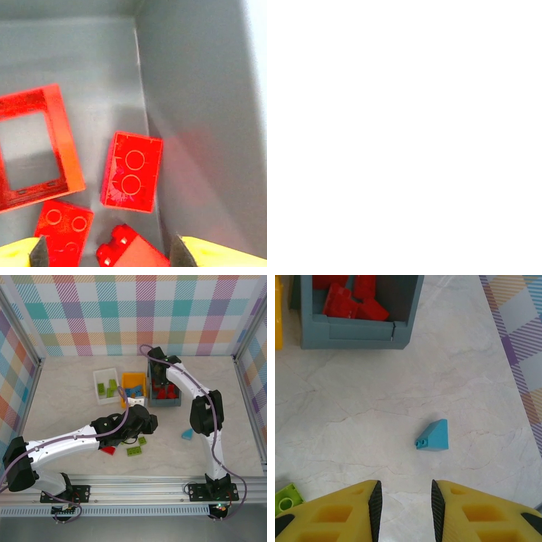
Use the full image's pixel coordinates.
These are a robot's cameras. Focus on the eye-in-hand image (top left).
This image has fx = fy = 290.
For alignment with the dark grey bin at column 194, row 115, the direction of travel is right.
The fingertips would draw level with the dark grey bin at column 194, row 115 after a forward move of 0.067 m.
